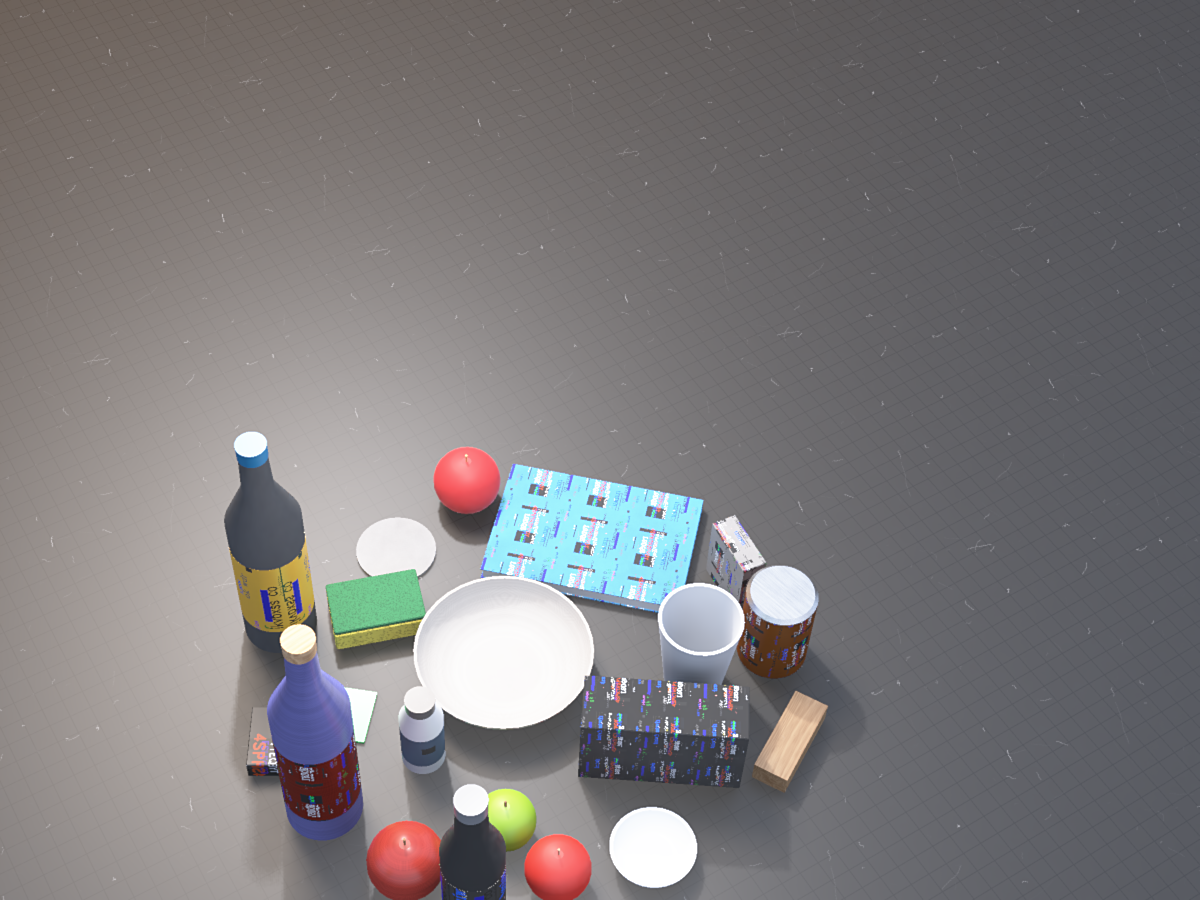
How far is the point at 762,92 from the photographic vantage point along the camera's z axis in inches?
100.05

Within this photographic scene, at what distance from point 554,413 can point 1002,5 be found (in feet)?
3.32

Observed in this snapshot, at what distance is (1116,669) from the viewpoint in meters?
1.98

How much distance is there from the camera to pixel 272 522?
1.79m

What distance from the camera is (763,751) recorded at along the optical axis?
1868 mm

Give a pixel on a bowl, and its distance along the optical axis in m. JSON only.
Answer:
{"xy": [653, 847], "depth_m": 1.821}

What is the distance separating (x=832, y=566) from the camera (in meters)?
2.05

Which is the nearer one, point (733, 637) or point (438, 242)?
point (733, 637)

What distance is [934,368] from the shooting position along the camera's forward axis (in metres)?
2.24

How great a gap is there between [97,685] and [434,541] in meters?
0.39

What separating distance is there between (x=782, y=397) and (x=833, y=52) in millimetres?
647

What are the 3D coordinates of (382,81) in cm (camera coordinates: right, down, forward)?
(-29.5, -50.1, 252.6)

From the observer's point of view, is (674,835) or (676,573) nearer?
(674,835)

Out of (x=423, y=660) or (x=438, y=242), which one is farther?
(x=438, y=242)

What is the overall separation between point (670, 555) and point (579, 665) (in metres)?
0.18

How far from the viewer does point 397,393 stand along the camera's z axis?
2179mm

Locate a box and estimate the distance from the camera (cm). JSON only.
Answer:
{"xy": [663, 731], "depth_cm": 179.5}

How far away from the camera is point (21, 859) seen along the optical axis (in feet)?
5.88

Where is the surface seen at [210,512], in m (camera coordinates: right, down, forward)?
(-0.432, 0.069, 2.060)
